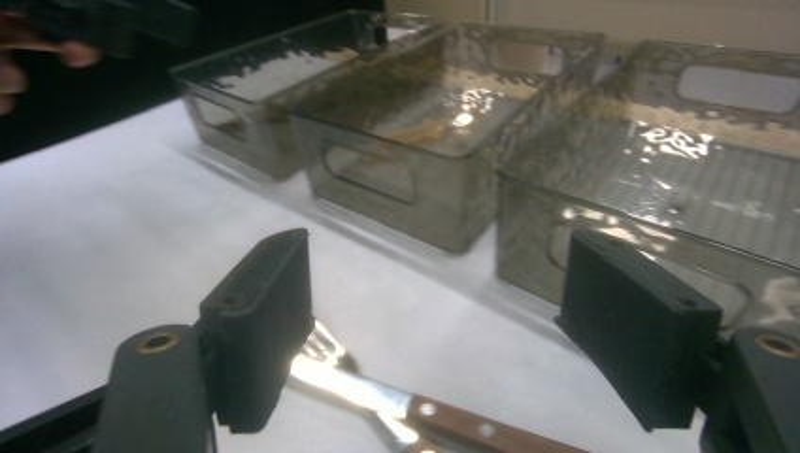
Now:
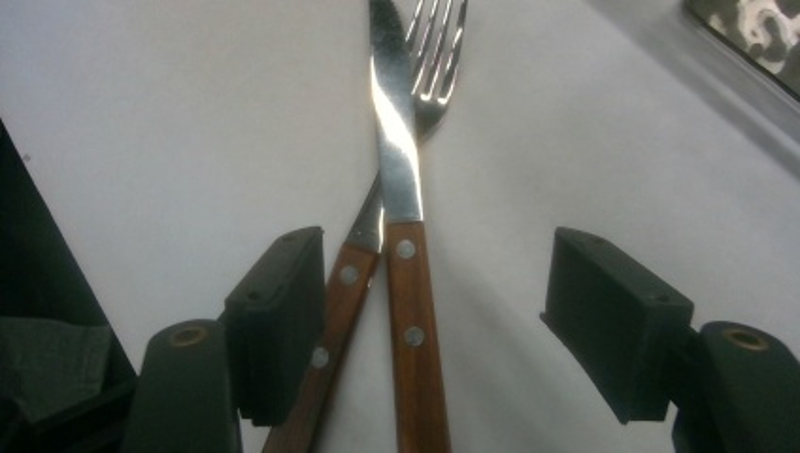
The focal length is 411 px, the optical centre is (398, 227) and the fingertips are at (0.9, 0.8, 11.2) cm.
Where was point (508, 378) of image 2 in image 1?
out of view
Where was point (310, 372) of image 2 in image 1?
out of view
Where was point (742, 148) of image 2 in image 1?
[561, 354]
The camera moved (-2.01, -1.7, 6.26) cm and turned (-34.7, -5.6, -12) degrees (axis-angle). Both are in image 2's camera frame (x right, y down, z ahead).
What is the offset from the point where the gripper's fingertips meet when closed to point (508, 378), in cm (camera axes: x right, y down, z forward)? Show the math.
Match in image 1: out of view, so can't triangulate
Estimated depth: about 13.0 cm
Right of the camera = (x - centre x) * depth / focal length = (508 - 398) * 13.0 / 411 = 3.5 cm
Down from the camera = (y - centre y) * depth / focal length = (378 - 227) * 13.0 / 411 = 4.8 cm
Offset = (right, down, depth) - fingertips = (3.5, 4.8, 13.0) - (0.9, 0.8, 11.2) = (2.6, 4.0, 1.8) cm
Between the fingers? no
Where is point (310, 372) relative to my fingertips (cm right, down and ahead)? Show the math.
Match in image 1: out of view, so can't triangulate
Estimated depth: about 12.1 cm
Right of the camera = (x - centre x) * depth / focal length = (310 - 398) * 12.1 / 411 = -2.6 cm
Down from the camera = (y - centre y) * depth / focal length = (372 - 227) * 12.1 / 411 = 4.3 cm
Offset = (right, down, depth) - fingertips = (-2.6, 4.3, 12.1) - (0.9, 0.8, 11.2) = (-3.5, 3.5, 0.9) cm
Between the fingers? no
